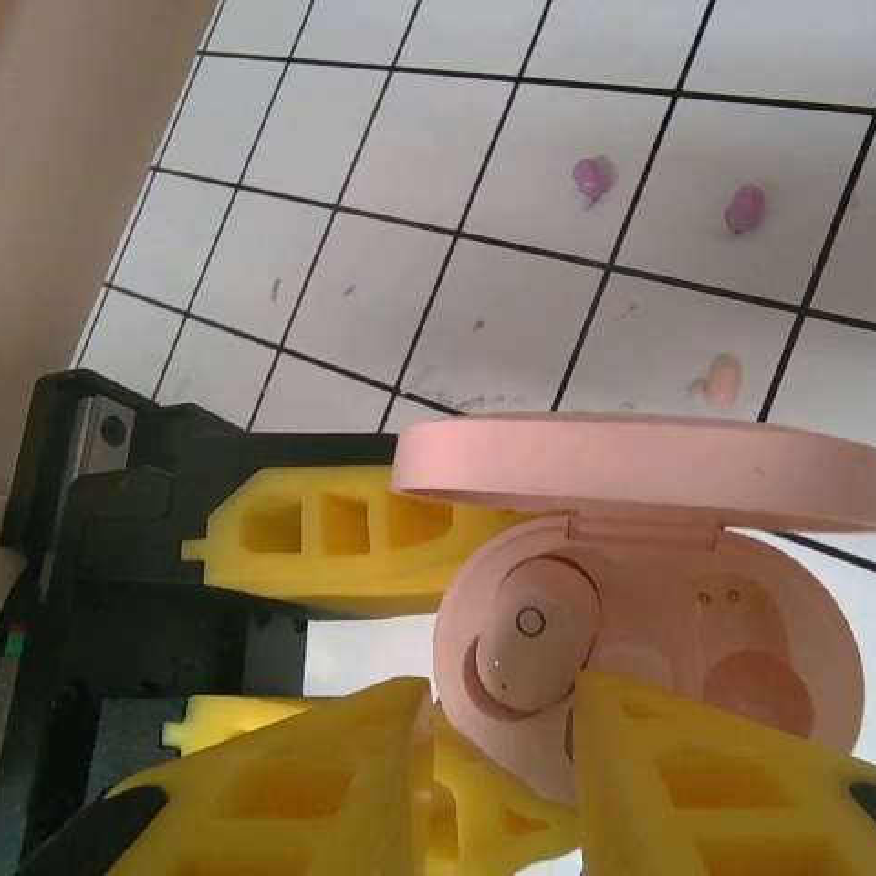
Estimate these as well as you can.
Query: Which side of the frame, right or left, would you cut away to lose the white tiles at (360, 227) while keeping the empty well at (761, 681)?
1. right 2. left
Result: 2
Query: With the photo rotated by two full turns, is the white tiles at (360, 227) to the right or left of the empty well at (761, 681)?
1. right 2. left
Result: 2
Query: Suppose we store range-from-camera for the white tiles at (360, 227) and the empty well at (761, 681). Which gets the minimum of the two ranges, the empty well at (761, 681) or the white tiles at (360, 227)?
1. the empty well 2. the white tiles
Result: 1
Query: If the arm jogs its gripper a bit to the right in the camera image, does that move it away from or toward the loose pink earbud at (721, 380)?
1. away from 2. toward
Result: 2
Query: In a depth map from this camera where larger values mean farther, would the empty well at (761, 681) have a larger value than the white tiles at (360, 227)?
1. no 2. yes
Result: 1
